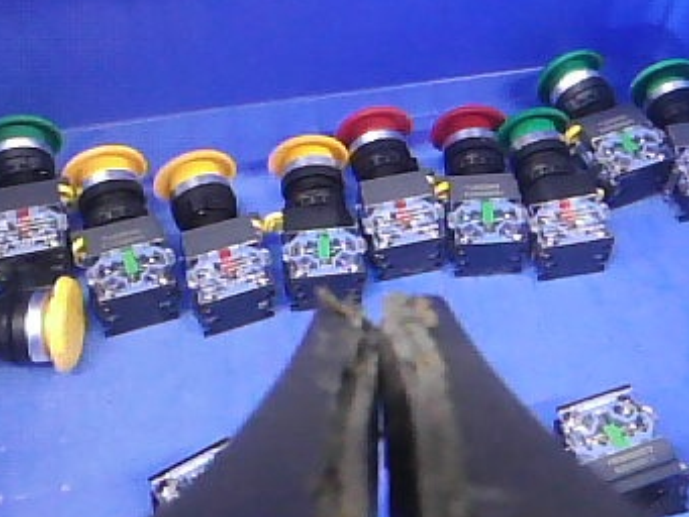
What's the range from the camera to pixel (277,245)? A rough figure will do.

Approximately 457mm

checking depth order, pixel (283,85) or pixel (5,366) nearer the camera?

Pixel (5,366)

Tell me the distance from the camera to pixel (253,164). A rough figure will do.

Approximately 491mm

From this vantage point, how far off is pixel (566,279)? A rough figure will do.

Approximately 456mm

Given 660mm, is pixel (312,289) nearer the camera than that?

Yes

